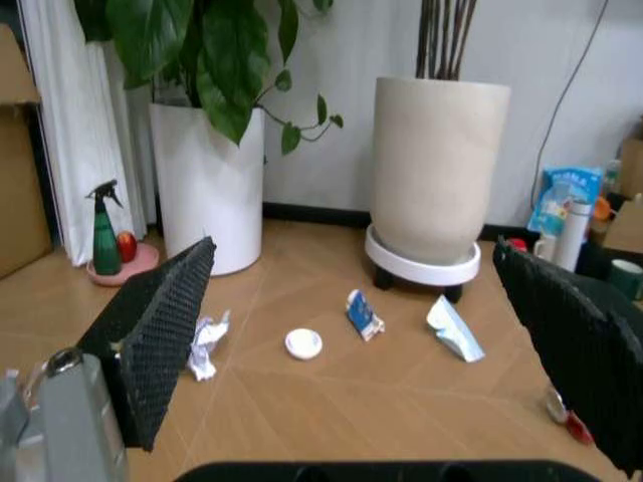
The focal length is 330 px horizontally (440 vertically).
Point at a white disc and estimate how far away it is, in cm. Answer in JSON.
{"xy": [302, 345], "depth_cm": 85.4}
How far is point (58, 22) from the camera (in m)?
0.98
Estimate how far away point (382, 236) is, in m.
1.11
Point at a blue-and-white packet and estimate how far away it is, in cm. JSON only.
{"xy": [362, 313], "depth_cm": 92.9}
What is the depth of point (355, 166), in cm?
152.0
